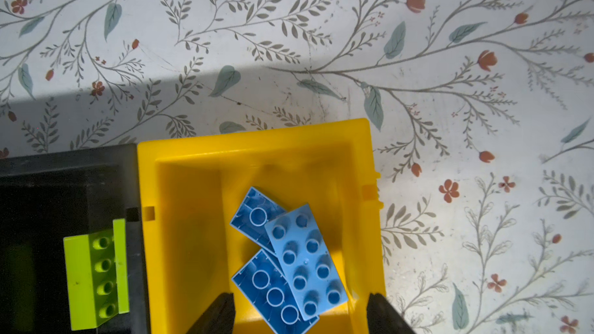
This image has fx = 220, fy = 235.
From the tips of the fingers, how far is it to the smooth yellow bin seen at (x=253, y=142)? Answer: 0.076 meters away.
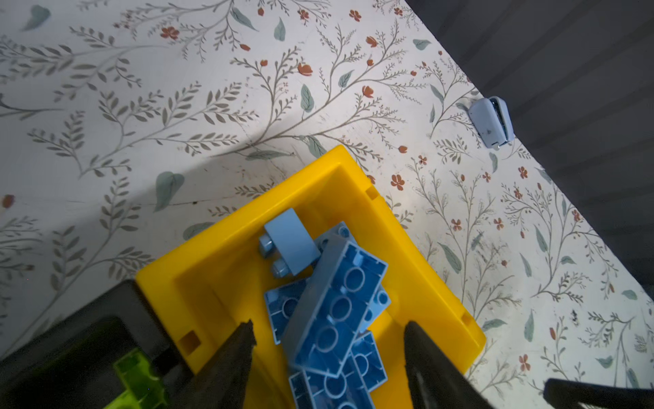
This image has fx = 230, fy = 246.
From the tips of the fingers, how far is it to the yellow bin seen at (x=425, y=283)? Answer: 0.067 meters away.
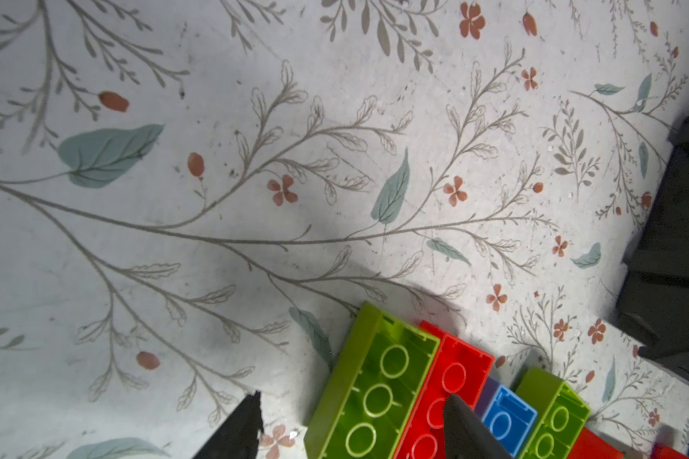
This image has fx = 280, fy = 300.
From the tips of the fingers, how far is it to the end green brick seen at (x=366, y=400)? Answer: 0.025 meters away.
